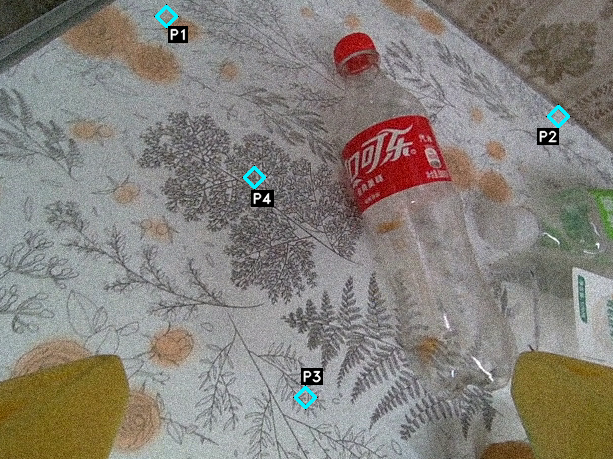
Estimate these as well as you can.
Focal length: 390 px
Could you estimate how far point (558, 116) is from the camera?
~38.8 centimetres
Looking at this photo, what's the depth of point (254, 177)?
~26.0 centimetres
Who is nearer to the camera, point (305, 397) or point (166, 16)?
point (305, 397)
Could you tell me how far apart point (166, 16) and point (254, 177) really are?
~14.0 centimetres
